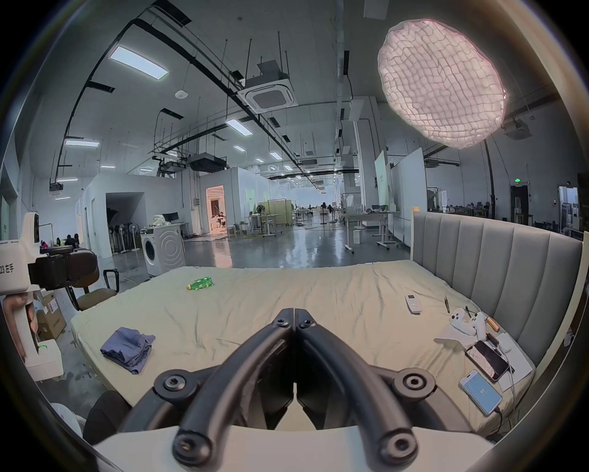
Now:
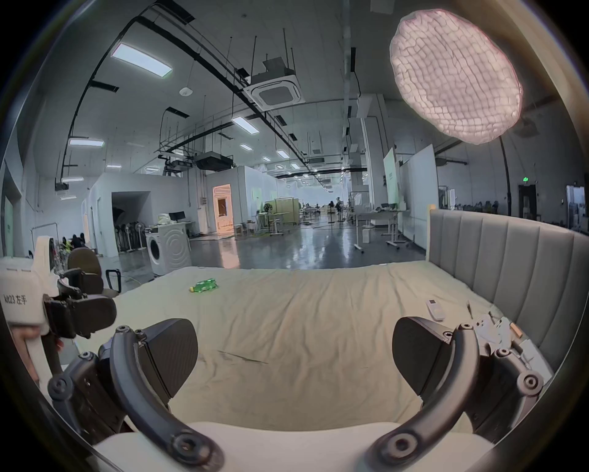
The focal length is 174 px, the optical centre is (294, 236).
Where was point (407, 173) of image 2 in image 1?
[397, 175]
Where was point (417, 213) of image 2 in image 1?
[406, 215]
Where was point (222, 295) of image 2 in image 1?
[218, 292]
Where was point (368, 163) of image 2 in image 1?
[360, 164]
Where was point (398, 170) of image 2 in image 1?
[389, 172]
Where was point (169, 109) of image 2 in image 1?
[164, 111]
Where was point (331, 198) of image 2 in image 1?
[323, 200]
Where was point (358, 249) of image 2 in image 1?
[349, 250]
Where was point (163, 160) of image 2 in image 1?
[157, 161]
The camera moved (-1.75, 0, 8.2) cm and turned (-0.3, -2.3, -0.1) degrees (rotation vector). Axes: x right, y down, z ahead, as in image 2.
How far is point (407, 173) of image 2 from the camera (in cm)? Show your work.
Same point in image 1: (397, 175)
Lens distortion: too large to triangulate
Depth by eye ≈ 314.0 cm
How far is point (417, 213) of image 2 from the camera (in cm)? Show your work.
Same point in image 1: (406, 215)
Lens distortion: too large to triangulate
Depth by eye ≈ 287.1 cm
